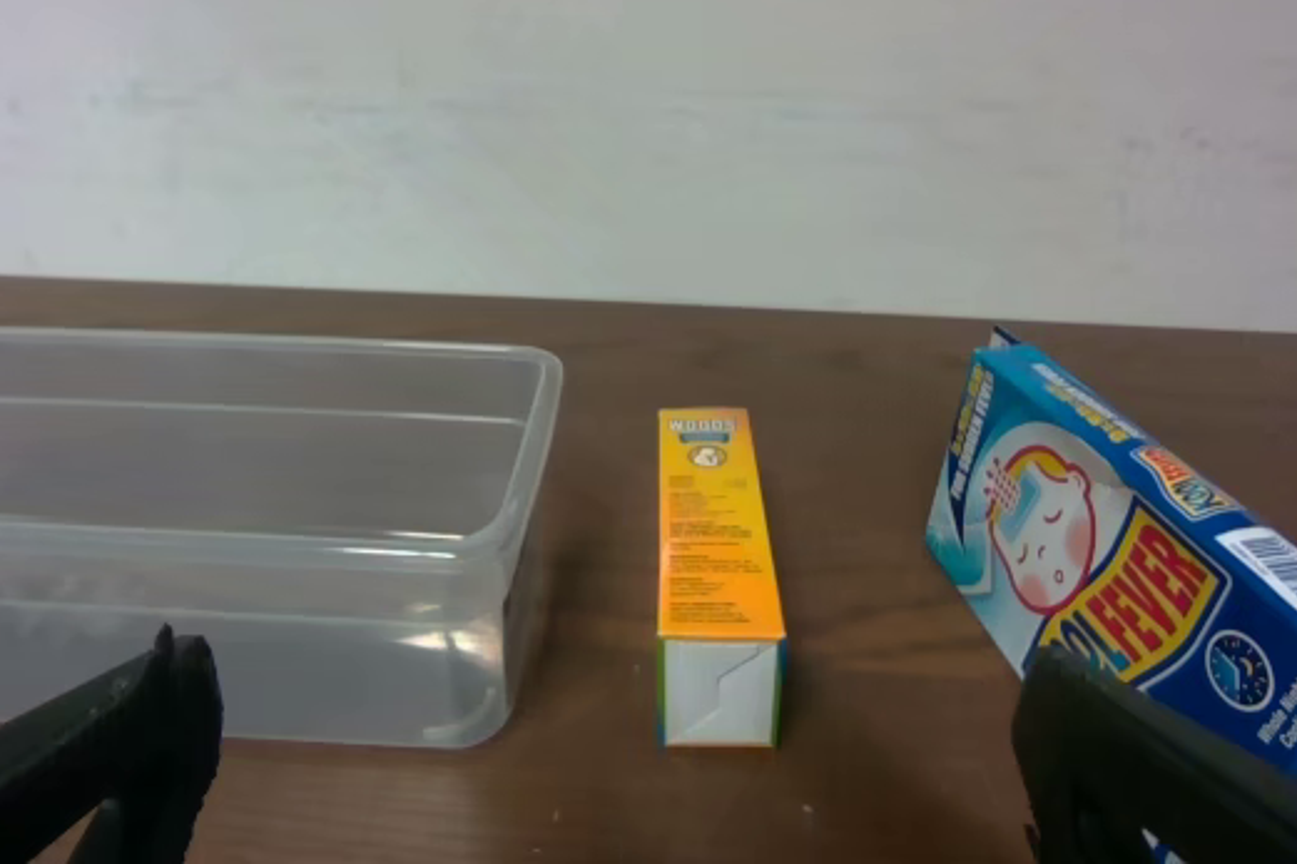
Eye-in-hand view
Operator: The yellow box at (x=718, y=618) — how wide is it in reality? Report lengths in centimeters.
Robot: 3.9cm.
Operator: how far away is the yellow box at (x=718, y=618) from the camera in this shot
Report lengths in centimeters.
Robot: 25.8cm.
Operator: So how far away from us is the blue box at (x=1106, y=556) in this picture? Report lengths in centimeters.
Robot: 26.4cm.
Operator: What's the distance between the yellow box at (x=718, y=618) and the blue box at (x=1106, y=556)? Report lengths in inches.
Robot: 5.1in.
